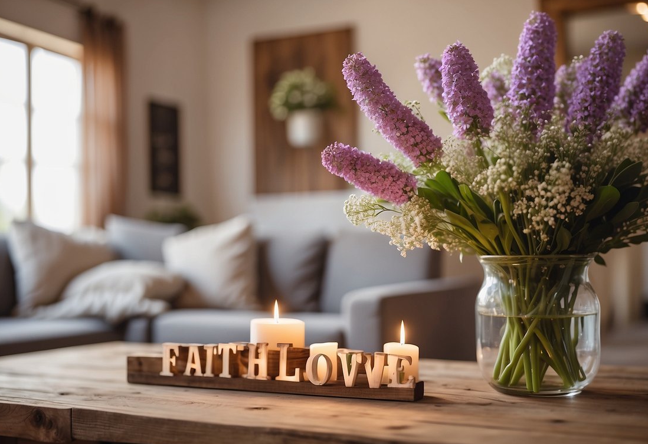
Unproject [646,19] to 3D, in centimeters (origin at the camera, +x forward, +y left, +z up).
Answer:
(450, -210, 132)

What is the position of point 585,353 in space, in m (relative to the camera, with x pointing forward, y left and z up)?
(1.13, -0.43, -0.22)

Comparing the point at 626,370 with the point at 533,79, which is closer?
the point at 533,79

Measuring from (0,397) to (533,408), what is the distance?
3.02 ft

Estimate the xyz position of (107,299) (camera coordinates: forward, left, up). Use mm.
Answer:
(2963, 937, -337)

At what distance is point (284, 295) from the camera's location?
3380mm

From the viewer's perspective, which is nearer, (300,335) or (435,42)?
(300,335)

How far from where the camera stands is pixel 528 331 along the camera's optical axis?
1099 millimetres

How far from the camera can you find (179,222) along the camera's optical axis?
4.59 m

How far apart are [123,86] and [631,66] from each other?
15.4ft

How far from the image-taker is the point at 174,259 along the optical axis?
11.1 feet

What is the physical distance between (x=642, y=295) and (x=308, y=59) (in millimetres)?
4328

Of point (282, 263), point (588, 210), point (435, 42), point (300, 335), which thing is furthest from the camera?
point (435, 42)

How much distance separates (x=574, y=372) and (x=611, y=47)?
0.53m

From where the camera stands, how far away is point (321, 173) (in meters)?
4.93

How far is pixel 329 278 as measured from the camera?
334 centimetres

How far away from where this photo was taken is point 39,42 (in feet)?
13.5

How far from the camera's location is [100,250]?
342 cm

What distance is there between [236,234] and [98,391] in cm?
209

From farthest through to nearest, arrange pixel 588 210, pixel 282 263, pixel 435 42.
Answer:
pixel 435 42 > pixel 282 263 > pixel 588 210

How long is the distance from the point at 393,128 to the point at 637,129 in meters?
0.45

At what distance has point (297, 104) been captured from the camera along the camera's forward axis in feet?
15.8

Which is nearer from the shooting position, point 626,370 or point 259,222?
point 626,370
